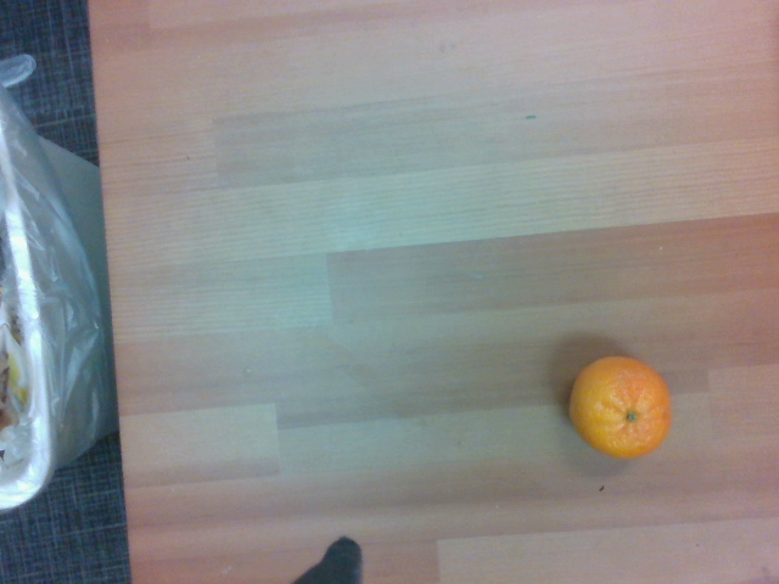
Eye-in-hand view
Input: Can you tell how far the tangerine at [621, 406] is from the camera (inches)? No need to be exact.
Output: 14
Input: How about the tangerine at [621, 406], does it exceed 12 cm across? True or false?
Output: false
